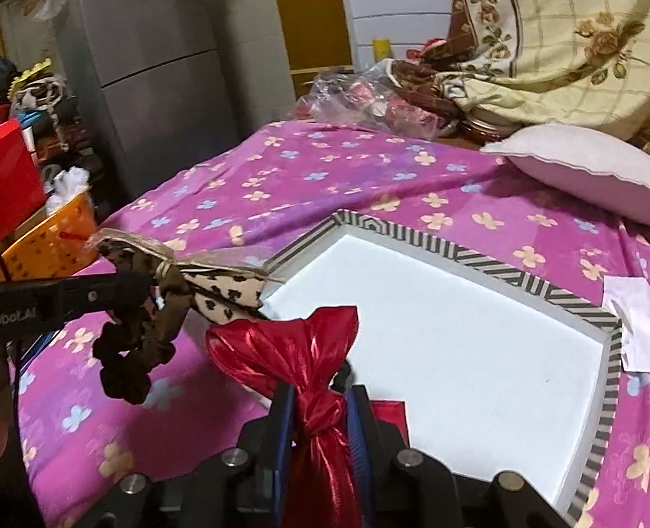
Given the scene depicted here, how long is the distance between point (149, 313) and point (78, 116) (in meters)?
1.545

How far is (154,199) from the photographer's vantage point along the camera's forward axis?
2.145 feet

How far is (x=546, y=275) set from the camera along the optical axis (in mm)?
317

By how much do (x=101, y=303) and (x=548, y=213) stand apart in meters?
0.533

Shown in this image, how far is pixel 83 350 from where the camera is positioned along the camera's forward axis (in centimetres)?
31.6

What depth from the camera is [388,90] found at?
0.844 meters

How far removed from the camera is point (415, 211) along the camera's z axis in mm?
445

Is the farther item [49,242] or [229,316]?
[49,242]

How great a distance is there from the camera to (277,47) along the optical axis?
1.334m

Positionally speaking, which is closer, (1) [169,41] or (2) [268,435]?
(2) [268,435]

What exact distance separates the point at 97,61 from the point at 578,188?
139.1cm

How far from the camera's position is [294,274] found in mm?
361

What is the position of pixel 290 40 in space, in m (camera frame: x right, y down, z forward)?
(-0.140, -0.991, 1.218)

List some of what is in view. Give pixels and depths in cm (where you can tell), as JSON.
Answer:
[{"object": "piled quilt", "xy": [603, 35]}, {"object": "pillow", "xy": [613, 170]}, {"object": "red bow", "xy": [309, 366], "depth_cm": 12.3}, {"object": "striped box", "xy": [467, 350], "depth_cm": 25.4}]

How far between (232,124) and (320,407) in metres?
1.535

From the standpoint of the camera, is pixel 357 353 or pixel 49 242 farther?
pixel 49 242

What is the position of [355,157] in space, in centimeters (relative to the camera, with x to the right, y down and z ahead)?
(6.0, -21.2, 63.6)

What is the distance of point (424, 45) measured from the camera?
3.004 ft
